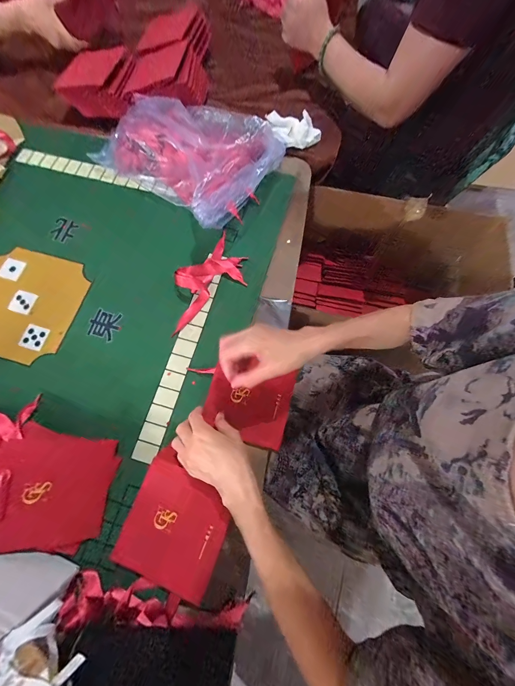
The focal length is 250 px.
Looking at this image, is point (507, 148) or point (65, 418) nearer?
point (65, 418)

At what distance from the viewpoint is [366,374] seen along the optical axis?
53.8 cm

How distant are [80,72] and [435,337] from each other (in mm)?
900

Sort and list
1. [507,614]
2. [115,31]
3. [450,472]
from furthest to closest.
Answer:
[115,31] > [450,472] > [507,614]

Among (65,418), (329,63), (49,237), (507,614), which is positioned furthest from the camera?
(329,63)

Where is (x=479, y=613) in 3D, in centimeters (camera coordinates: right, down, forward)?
(17.0, 20.7, 18.9)

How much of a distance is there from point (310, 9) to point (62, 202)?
679 mm

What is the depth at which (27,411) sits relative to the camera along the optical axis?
40.3 centimetres

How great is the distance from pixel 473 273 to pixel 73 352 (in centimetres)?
117.0

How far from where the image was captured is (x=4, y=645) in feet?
0.822

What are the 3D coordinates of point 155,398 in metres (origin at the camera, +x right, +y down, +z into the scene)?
(-0.180, 0.097, 0.433)

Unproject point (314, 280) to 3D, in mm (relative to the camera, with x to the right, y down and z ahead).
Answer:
(179, -196, 769)

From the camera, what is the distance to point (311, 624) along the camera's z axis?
265 millimetres

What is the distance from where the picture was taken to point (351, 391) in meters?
0.535

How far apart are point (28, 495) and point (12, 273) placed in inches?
16.31

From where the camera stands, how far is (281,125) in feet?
1.767

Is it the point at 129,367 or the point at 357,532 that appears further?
the point at 129,367

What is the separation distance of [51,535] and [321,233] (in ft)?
2.998

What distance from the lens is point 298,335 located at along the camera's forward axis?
0.347 meters

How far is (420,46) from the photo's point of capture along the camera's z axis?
52.1 centimetres

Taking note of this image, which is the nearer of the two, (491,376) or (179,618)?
(491,376)

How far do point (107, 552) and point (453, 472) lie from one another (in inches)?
18.42

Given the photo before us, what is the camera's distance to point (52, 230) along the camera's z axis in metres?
0.517
